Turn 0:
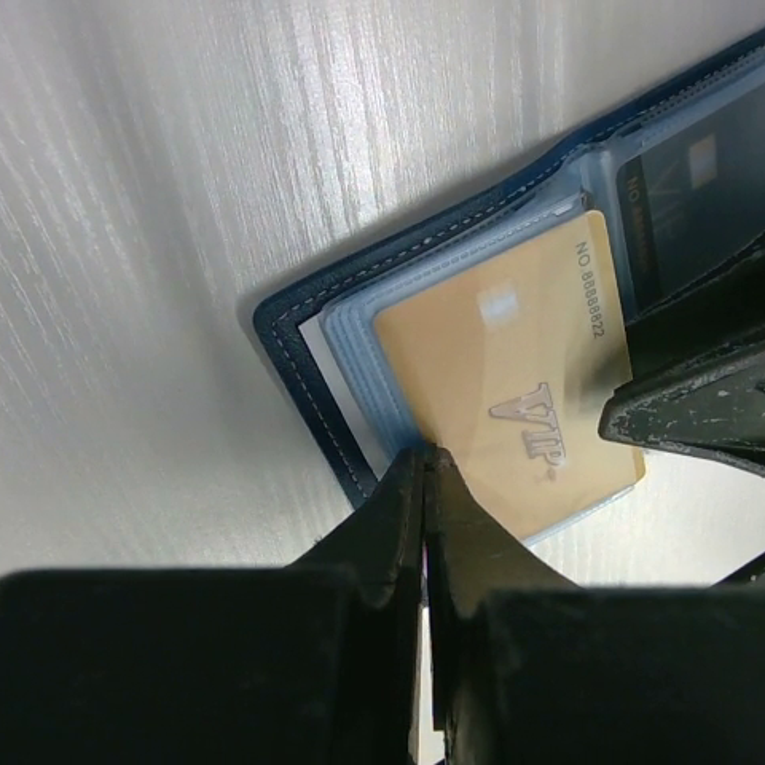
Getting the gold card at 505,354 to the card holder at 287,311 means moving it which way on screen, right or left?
Left

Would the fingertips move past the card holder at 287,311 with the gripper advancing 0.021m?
Yes

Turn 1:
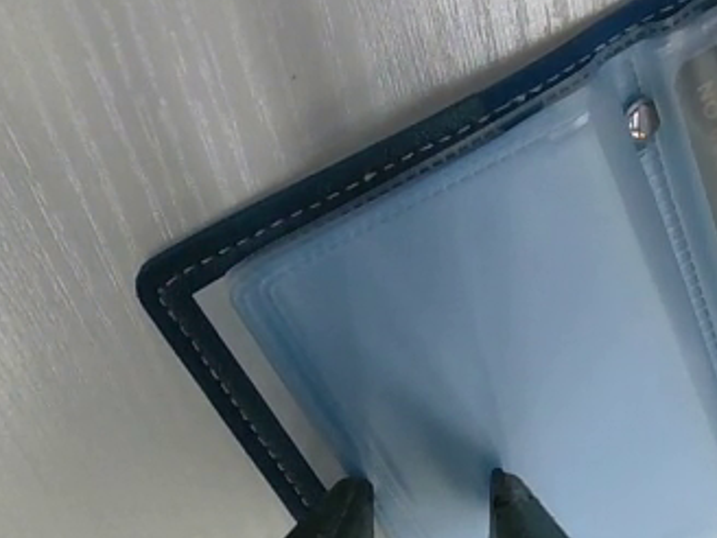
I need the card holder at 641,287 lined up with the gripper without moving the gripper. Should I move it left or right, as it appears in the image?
Left

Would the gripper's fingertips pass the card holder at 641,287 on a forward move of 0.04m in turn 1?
Yes

